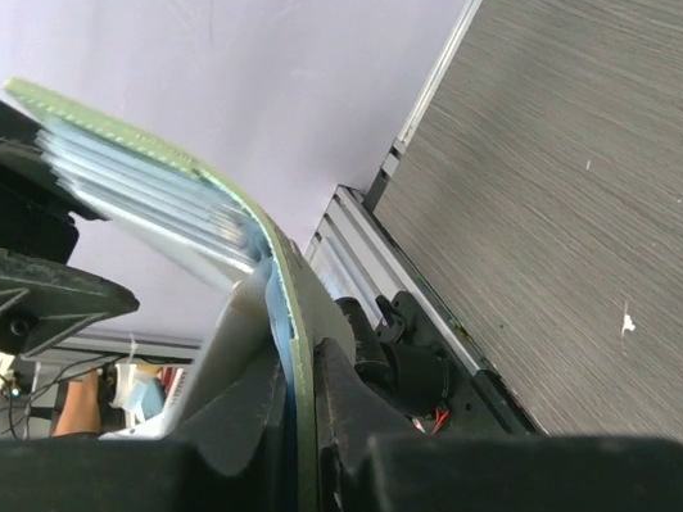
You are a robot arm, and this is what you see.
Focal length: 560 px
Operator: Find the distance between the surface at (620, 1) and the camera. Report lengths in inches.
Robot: roughly 16.6 in
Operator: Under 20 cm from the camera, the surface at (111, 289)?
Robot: yes
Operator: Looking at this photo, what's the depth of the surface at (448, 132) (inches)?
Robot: roughly 22.2 in
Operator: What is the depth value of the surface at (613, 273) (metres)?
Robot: roughly 0.386 m
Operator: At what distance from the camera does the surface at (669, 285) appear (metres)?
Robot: roughly 0.352 m
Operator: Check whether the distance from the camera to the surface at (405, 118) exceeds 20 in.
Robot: yes
